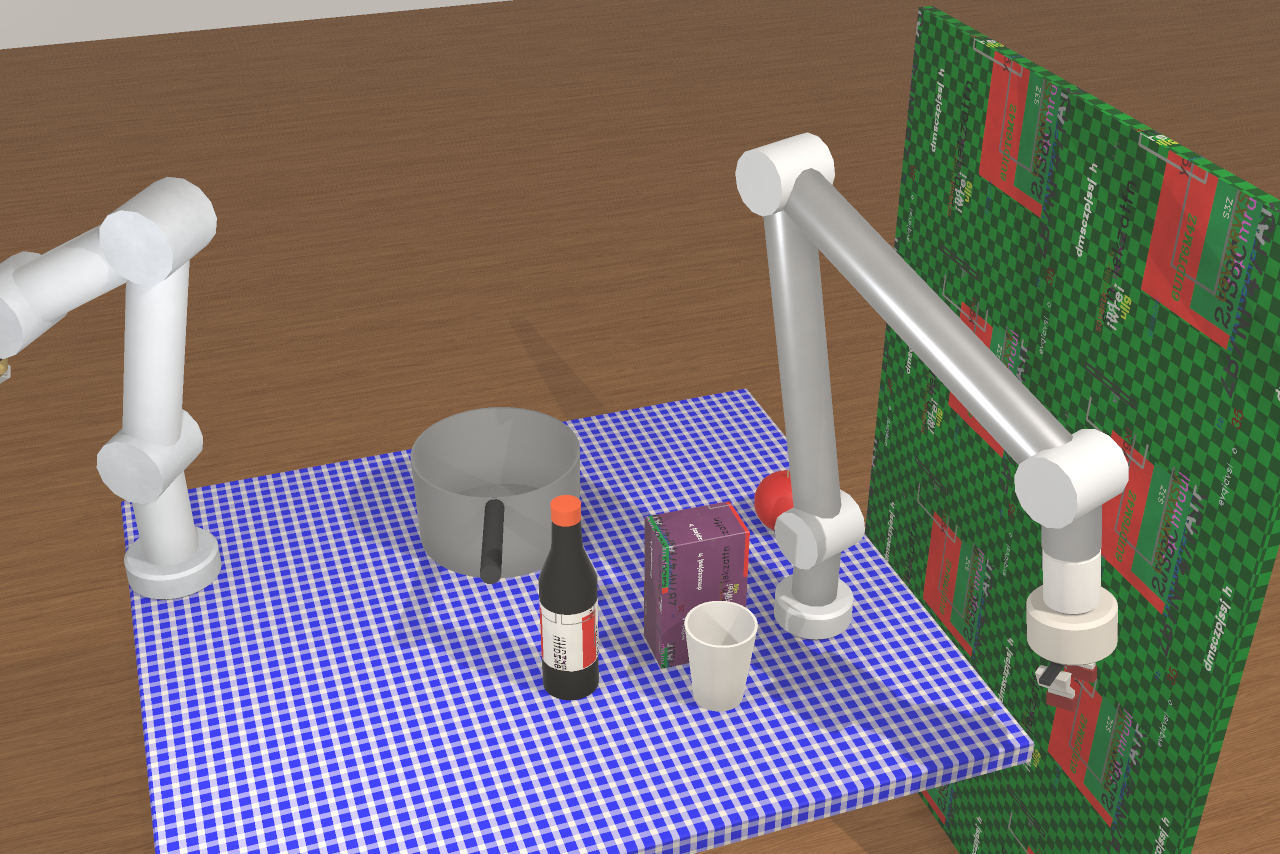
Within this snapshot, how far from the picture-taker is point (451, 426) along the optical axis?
182.7 centimetres

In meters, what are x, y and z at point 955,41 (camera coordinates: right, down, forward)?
(0.390, -0.477, 1.836)

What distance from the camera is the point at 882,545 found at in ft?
7.524

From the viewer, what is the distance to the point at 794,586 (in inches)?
64.78

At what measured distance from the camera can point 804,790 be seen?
1453mm

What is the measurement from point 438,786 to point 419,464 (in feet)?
1.499

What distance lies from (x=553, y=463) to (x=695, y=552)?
0.369m

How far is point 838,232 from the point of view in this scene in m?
1.402

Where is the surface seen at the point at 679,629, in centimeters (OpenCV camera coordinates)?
(4.2, 21.5, 158.0)

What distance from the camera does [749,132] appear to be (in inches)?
187.17

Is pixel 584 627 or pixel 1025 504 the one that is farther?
pixel 584 627

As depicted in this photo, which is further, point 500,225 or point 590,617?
point 500,225

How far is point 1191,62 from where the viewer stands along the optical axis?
5.357 m

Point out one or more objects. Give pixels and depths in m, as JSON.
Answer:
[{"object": "bottle", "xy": [568, 608], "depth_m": 1.495}, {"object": "cup", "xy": [716, 663], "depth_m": 1.502}]

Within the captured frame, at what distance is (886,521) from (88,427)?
6.099ft

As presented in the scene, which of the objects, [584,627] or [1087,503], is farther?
[584,627]

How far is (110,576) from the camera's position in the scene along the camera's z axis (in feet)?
9.157

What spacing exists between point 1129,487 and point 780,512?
1.303 ft
